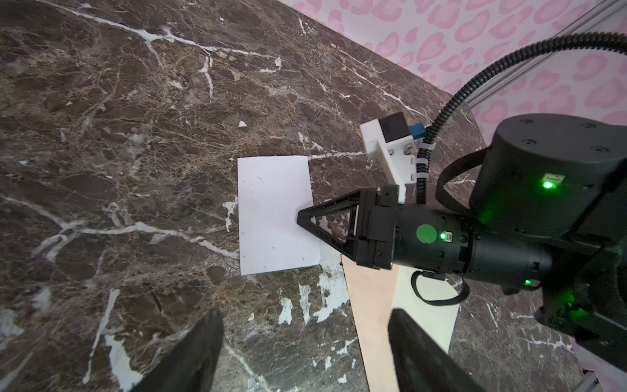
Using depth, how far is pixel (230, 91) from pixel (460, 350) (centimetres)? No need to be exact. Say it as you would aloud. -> Forty-eight centimetres.
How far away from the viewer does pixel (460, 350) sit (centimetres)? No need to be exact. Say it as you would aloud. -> Thirty-two centimetres.
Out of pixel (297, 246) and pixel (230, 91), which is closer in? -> Pixel (297, 246).
